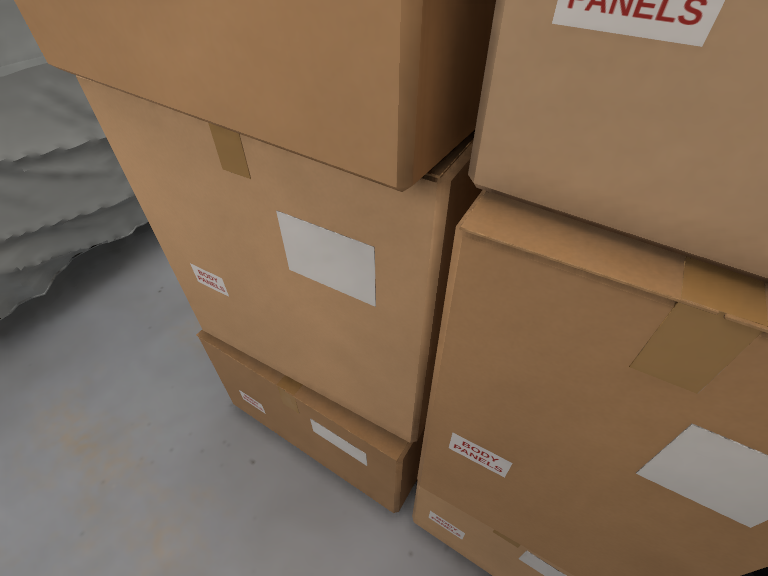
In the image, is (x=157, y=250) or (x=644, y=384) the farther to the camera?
(x=157, y=250)

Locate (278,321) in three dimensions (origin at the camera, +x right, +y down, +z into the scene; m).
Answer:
(-0.233, 0.074, 0.923)

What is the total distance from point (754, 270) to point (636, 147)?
0.14 meters

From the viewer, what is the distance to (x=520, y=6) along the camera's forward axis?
1.045ft

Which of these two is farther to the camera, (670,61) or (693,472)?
(693,472)

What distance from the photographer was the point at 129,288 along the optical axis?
76.06 inches

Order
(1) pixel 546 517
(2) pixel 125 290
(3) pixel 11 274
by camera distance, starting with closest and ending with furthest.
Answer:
(1) pixel 546 517
(3) pixel 11 274
(2) pixel 125 290

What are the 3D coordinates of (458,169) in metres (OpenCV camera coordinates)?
(0.089, -0.141, 0.498)

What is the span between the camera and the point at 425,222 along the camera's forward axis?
0.53m

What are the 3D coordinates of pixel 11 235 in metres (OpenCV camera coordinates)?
(-1.259, -0.177, 1.414)

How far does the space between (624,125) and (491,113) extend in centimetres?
11.0

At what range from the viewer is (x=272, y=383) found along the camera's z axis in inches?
44.05

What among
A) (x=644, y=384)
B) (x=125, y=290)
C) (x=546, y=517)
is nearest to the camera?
(x=644, y=384)

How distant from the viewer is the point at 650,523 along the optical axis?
0.56 metres

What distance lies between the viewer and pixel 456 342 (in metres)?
0.53

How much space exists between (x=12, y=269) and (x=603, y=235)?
1.82 meters

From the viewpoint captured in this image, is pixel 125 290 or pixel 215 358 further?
pixel 125 290

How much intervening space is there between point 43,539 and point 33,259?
92.6 cm

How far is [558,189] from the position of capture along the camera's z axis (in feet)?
1.28

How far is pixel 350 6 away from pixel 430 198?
0.714 ft

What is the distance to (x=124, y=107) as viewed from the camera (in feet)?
2.30

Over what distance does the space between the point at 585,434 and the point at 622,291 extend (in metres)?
0.23

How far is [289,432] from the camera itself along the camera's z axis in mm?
1334
